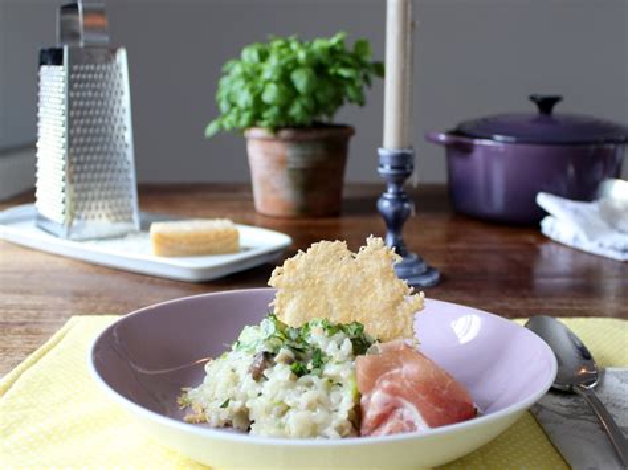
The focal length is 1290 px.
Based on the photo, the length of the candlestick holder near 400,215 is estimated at 122 millimeters.
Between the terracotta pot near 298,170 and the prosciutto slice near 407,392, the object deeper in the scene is the terracotta pot.
